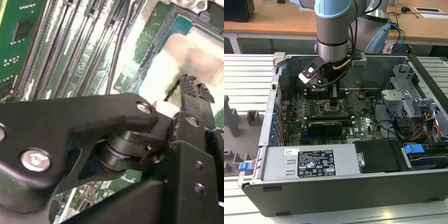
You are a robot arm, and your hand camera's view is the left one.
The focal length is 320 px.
Query: depth check: pixel (73, 195) vs pixel (212, 103), which is farther
Reply in plain English.
Result: That would be pixel (73, 195).
Query: Under 2.8 centimeters from the camera, pixel (17, 209)? (Y/N)
Result: N
Query: I want to know how far pixel (9, 178) is from the camera. Reply in plain English.
Result: Estimated at 6.7 centimeters.
Query: What distance separates pixel (153, 211) from the camera? Reply in plain English.
Result: Looks like 7.5 centimeters.
